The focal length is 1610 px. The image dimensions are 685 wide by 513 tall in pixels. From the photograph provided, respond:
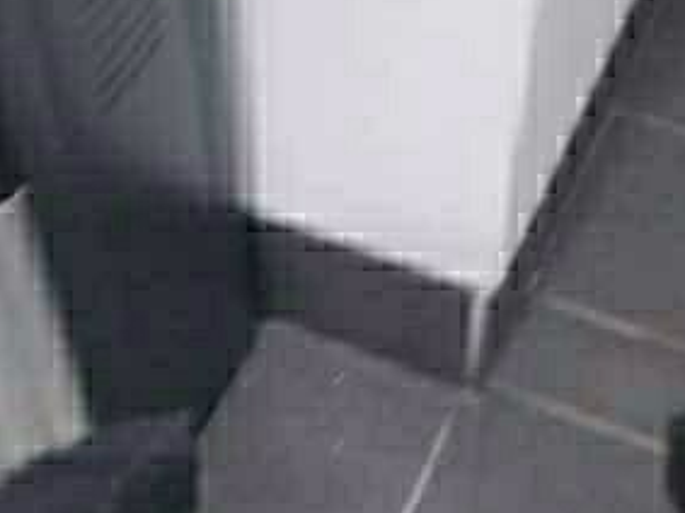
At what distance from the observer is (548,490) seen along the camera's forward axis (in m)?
1.47

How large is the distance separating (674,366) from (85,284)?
24.96 inches

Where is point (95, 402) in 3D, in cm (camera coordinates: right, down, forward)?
(-19.0, 11.3, 124.9)

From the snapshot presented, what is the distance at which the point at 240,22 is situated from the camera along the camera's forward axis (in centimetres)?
118.5

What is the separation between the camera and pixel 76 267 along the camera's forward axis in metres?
1.14

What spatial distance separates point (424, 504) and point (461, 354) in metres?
0.15

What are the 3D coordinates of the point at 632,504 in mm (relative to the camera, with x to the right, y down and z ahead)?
(267, 228, 1455)

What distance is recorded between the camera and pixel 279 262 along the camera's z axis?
4.849ft

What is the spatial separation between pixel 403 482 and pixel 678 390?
0.929ft

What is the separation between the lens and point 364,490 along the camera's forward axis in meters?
1.47

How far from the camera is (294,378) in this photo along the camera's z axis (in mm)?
1544

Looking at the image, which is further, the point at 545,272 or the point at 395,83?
the point at 545,272

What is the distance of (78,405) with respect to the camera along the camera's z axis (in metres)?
1.23

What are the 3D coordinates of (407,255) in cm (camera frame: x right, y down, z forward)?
(5.5, -0.1, 136.1)

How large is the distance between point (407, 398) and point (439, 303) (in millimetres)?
127

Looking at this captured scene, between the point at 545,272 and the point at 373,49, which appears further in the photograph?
the point at 545,272

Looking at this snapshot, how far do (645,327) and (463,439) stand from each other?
0.725 feet

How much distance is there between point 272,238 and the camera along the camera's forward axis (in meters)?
1.47

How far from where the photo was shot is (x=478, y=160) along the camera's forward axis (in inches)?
49.27

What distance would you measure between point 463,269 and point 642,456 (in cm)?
27.2
